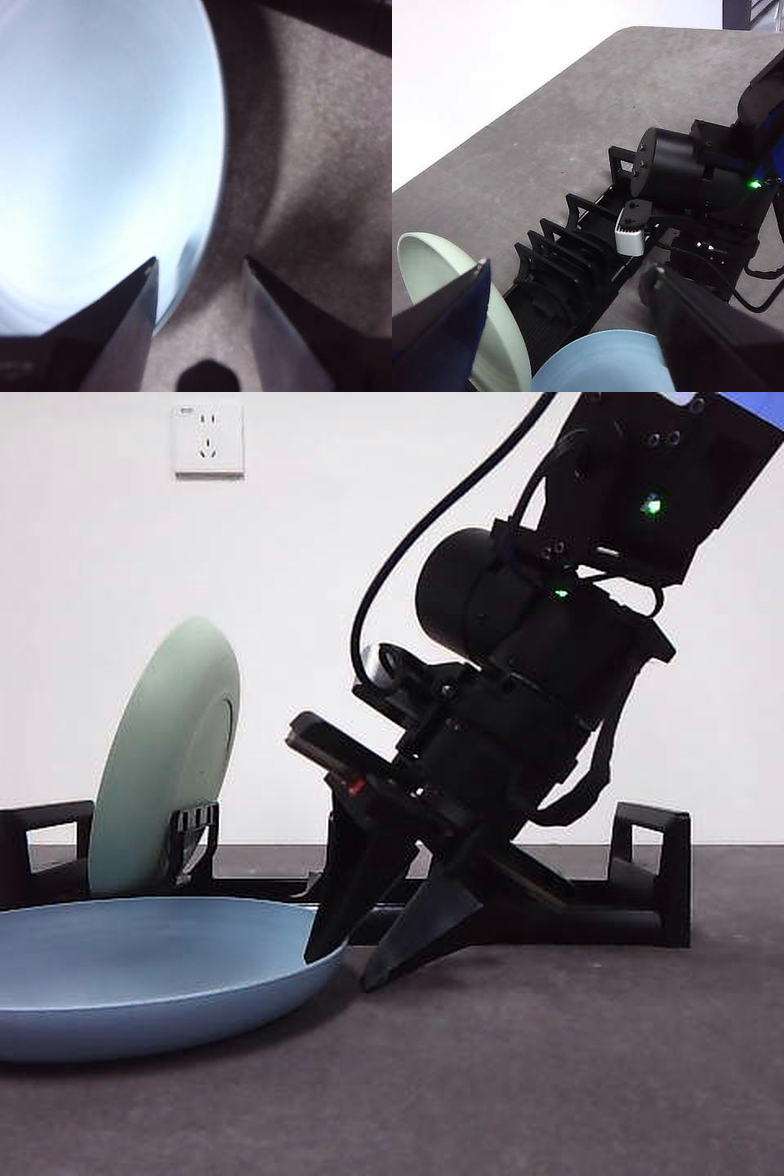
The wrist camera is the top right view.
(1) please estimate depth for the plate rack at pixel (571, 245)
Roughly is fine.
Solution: around 440 millimeters
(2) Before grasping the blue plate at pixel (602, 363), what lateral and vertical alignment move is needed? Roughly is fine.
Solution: right 36 millimeters, down 230 millimeters
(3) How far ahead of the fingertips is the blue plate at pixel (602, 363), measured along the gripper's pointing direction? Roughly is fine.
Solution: around 191 millimeters
